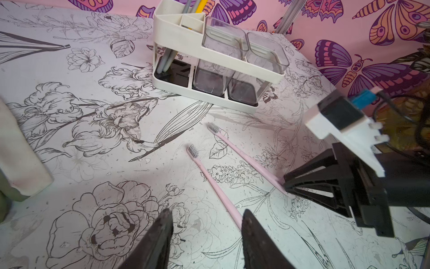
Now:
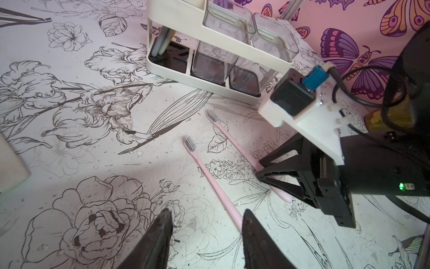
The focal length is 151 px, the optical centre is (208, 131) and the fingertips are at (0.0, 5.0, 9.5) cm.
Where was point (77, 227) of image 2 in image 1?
[94, 227]
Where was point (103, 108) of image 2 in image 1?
[115, 121]
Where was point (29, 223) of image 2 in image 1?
[53, 223]
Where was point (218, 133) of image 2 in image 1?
[218, 140]
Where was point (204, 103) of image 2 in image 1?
[205, 114]
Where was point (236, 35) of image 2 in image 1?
[232, 53]
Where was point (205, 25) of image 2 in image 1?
[204, 46]
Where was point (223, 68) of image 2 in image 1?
[222, 81]
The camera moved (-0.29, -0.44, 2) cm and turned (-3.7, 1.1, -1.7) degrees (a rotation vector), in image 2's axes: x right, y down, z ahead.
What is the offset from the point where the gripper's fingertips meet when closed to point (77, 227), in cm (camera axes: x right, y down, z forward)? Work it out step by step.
Same point in image 1: (94, 227)
Lens distortion: small
Without the rotation = (94, 227) rotated by (3.7, -1.1, 1.7) degrees = (91, 212)
Parallax in y = 212 - 227 = -15 px
Pixels from centre = 212 - 131 = 81 px
Depth = (focal length * move down - pixels from centre * move ahead) / parallax = (151 * (-0.44) - 81 * 2) / (-15) = (-66.44 - 162) / (-15) = -228.44 / (-15) = 15.2 cm
Right of the camera ~ -13.1 cm
Down from the camera ~ 9.0 cm
From the fingertips = (right, down, depth) - fingertips = (-13.1, 9.0, 15.2) - (0.0, 5.0, 9.5) = (-13.1, 4.0, 5.7) cm
Between the fingers? no
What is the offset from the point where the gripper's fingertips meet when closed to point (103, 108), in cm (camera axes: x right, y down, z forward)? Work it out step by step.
Same point in image 1: (115, 121)
Lens distortion: small
Without the rotation = (115, 121) rotated by (3.7, -1.1, 1.7) degrees = (111, 108)
Parallax in x = 111 - 103 = 8 px, too small to triangulate
Estimated depth ~ 20.3 cm
Right of the camera = (x - centre x) * depth / focal length = (103 - 208) * 20.3 / 151 = -14.1 cm
Down from the camera = (y - centre y) * depth / focal length = (108 - 131) * 20.3 / 151 = -3.1 cm
From the fingertips = (right, down, depth) - fingertips = (-14.1, -3.1, 20.3) - (0.0, 5.0, 9.5) = (-14.1, -8.1, 10.8) cm
Between the fingers? no
